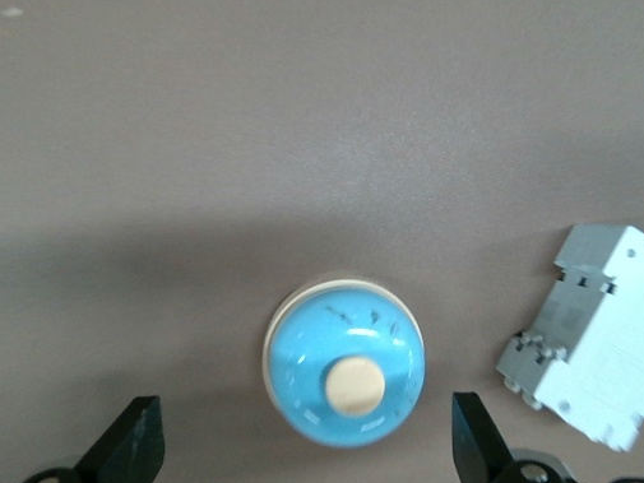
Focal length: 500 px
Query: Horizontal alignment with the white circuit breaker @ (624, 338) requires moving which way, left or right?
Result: Right.
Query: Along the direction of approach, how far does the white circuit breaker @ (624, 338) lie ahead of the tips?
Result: 1.8 cm.
